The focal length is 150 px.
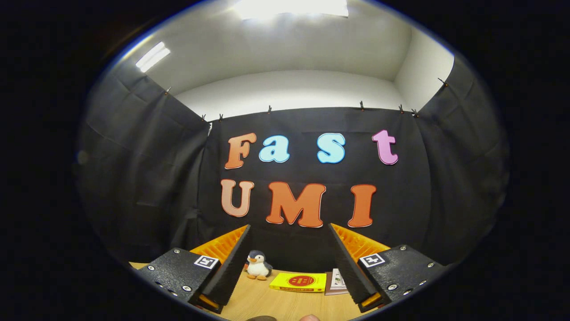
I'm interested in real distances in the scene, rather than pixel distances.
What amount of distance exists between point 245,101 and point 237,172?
1.273 meters

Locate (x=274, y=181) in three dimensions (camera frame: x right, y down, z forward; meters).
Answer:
(-0.114, 0.128, 1.053)

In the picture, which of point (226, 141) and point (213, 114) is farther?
point (213, 114)

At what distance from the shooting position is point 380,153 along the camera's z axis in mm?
930

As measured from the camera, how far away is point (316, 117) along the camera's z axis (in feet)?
3.845

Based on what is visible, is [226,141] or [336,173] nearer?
[336,173]

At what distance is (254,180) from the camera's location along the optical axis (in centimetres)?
110.0

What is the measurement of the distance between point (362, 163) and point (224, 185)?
3.654 feet

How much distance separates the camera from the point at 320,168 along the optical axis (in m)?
1.004

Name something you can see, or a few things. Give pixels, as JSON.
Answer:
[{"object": "pale wooden worktop", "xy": [285, 303]}]

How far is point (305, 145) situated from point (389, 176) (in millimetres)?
687

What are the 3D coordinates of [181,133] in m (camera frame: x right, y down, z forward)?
(-1.041, -0.363, 1.097)

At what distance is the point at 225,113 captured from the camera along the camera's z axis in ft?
5.775

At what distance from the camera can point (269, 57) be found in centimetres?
165.8

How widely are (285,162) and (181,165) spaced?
3.095 ft

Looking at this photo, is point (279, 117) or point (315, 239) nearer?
point (315, 239)

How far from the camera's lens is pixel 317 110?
1.204m

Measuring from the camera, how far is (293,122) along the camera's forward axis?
121.2 centimetres
